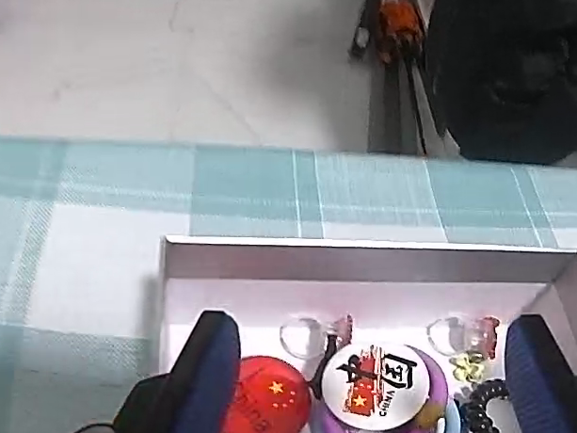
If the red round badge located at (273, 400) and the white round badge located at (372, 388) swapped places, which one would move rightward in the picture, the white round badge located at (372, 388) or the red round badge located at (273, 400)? The red round badge.
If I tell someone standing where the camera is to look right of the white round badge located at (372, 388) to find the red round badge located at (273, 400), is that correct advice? No.
